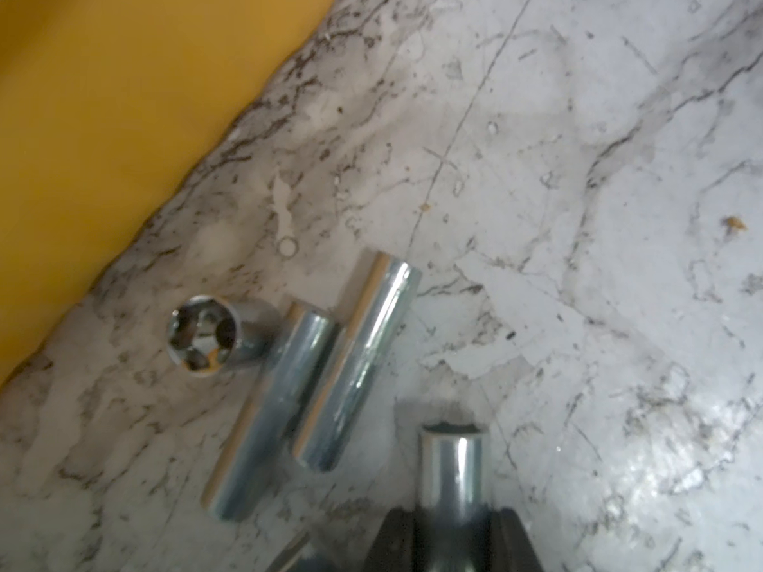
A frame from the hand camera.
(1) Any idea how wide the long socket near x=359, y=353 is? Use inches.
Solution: 0.4
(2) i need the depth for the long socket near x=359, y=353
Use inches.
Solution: 3.7
